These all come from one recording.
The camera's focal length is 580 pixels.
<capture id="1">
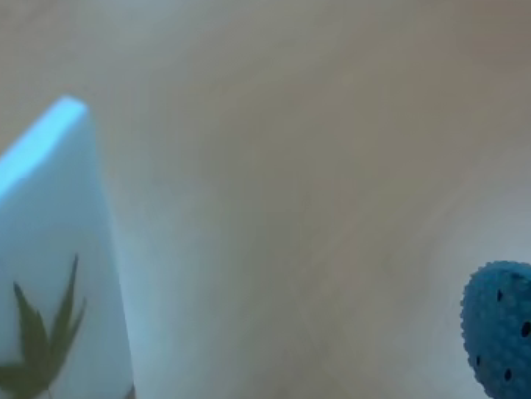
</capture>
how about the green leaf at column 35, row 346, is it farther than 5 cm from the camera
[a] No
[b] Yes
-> b
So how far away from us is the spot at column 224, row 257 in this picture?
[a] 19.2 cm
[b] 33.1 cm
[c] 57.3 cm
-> a
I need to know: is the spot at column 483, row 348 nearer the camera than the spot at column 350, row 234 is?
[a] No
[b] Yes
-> b
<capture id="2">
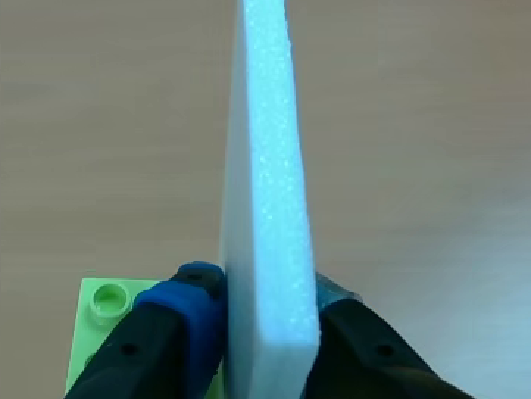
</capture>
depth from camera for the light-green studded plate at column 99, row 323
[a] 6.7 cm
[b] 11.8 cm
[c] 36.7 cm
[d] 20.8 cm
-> b
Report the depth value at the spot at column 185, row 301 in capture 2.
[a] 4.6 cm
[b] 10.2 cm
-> b
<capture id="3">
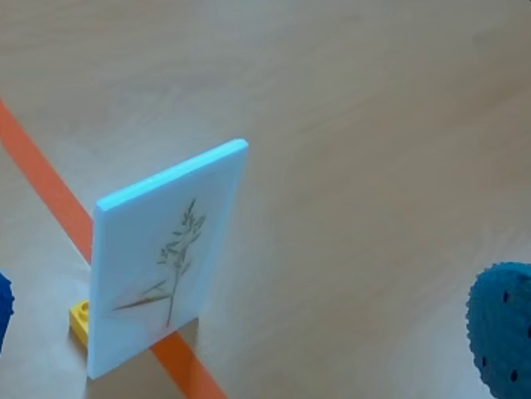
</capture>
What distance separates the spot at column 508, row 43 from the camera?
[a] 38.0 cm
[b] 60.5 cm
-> b
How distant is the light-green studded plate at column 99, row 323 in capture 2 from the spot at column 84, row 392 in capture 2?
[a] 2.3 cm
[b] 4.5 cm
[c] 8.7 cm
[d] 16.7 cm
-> b
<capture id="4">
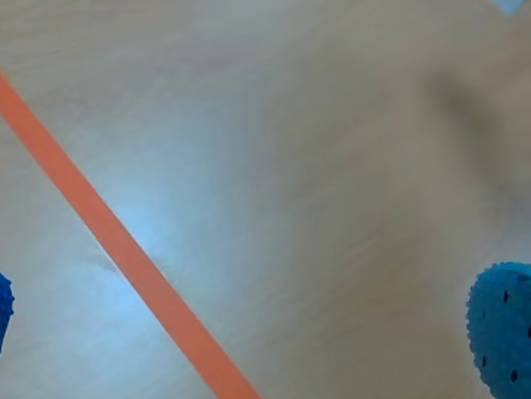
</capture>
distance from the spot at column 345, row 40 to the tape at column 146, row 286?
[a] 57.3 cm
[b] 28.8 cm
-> b
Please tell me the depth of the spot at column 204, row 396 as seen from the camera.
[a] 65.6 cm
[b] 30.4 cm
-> b
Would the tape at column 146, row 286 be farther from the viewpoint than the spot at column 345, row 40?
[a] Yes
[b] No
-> b
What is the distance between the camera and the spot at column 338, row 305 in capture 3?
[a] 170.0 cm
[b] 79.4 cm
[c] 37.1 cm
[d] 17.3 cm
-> c
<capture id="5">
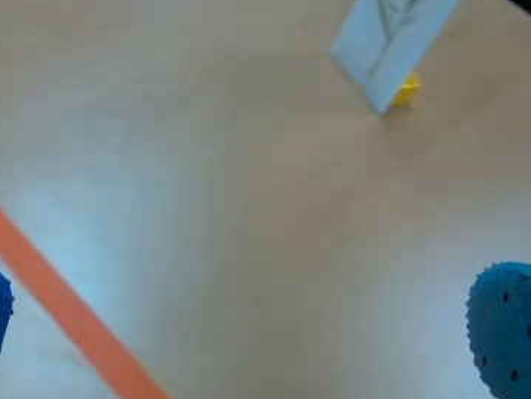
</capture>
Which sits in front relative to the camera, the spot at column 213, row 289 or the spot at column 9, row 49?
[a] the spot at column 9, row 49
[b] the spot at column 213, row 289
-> b
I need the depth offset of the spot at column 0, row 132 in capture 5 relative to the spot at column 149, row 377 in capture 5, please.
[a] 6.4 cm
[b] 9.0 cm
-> a
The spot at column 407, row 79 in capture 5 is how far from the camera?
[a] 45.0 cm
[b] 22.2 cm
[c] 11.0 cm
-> a
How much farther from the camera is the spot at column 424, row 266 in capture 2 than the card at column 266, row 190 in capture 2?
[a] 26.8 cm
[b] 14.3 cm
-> b
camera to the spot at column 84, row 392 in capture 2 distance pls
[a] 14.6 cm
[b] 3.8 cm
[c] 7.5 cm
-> c
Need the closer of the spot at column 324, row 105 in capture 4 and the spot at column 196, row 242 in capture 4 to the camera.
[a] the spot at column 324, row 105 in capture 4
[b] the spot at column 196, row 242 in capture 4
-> b
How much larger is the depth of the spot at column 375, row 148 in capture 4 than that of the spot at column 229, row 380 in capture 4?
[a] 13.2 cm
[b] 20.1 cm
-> a
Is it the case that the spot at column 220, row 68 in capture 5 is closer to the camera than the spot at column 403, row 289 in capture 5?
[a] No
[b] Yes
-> a
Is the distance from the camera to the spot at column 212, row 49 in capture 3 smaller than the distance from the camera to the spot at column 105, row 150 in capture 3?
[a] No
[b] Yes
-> a
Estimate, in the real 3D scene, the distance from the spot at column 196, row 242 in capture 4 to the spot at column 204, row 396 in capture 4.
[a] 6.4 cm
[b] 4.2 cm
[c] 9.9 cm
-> c
